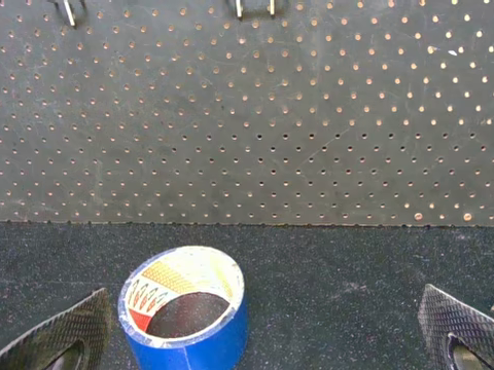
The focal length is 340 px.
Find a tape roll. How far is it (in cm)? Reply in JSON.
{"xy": [181, 297], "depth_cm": 29.6}
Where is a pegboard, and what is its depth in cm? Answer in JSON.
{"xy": [389, 112], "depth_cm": 31.6}
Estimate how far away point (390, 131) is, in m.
0.324
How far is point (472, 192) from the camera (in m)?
0.344
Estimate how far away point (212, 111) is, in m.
0.330
